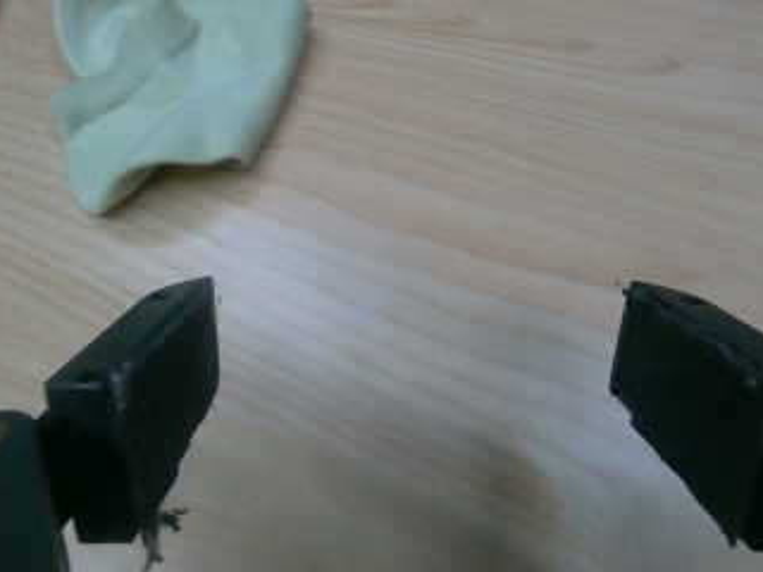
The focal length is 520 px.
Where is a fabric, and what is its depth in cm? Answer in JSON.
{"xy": [184, 65], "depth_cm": 19.7}
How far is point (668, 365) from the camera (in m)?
0.079
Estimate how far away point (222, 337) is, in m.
0.142
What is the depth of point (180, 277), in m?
0.153
